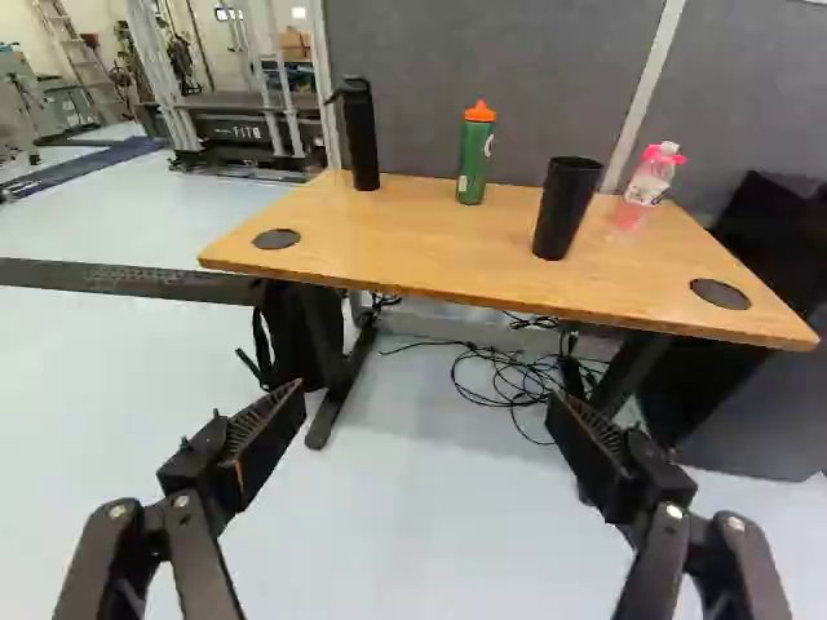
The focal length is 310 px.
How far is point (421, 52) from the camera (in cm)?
76.1
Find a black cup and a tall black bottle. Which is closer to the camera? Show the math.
Black cup: pixel (573, 177), depth ≈ 47.1 cm
Tall black bottle: pixel (354, 91), depth ≈ 66.9 cm
Depths: 47.1 < 66.9
Answer: black cup
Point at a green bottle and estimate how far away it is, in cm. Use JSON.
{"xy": [478, 125], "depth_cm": 65.0}
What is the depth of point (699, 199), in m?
0.85
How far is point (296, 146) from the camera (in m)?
2.48
